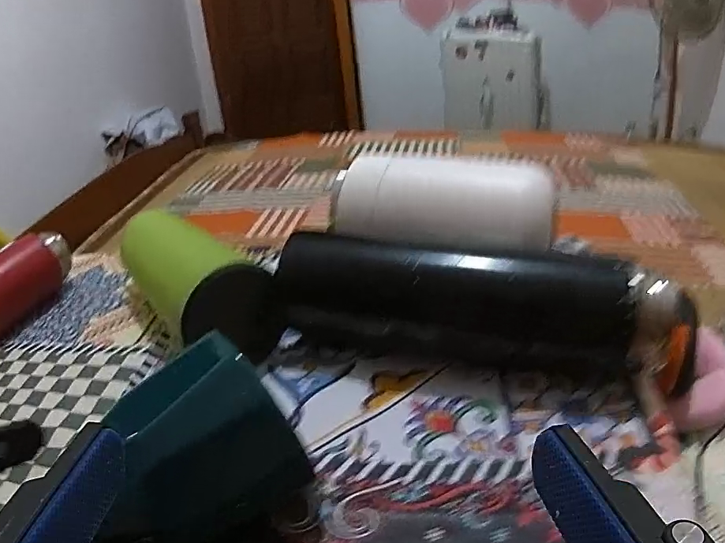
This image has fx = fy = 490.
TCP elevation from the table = 7.1 cm
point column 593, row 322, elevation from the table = 4.6 cm
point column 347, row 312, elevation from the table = 3.5 cm
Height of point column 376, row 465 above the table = 0.0 cm
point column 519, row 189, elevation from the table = 7.7 cm
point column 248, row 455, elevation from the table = 4.7 cm
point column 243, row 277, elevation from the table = 5.5 cm
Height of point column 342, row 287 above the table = 4.7 cm
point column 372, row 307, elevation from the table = 4.0 cm
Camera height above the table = 16.9 cm
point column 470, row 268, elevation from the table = 6.0 cm
